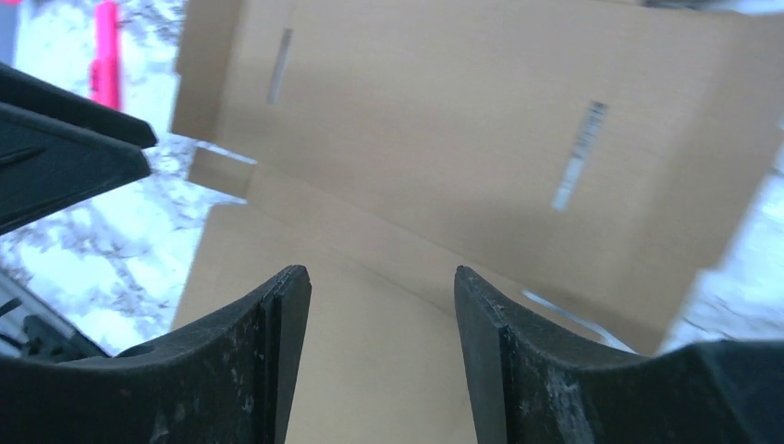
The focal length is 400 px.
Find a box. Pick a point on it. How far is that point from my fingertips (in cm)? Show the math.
Where the fingertips would meet: at (380, 275), depth ~ 14.9 cm
Box: at (417, 113), depth ~ 22.1 cm
Forward = object depth - fingertip depth = 22.1 - 14.9 = 7.2 cm
Right of the fingertips ~ 1.8 cm
Down from the fingertips ~ -8.0 cm
Total distance = sqrt(forward**2 + right**2 + down**2) = sqrt(7.2**2 + 1.8**2 + (-8.0)**2) = 10.9 cm
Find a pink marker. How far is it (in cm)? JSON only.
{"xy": [104, 67], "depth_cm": 36.5}
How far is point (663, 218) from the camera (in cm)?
16.7
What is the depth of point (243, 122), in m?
0.288
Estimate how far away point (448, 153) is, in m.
0.212
